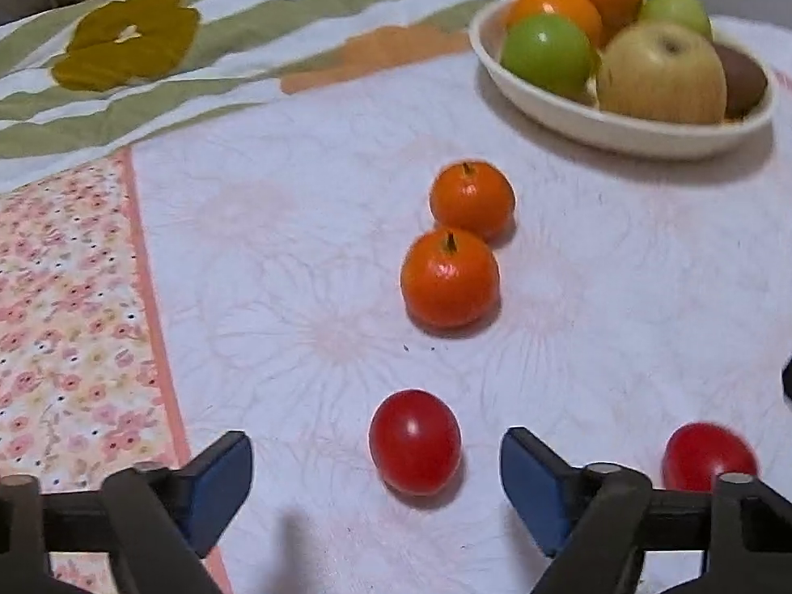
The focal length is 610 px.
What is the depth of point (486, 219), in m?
0.256
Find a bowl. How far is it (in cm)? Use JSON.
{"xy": [614, 132], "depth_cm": 27.7}
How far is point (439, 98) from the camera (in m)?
0.352
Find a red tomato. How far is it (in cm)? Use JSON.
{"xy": [412, 428], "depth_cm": 18.3}
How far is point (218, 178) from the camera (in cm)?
31.6
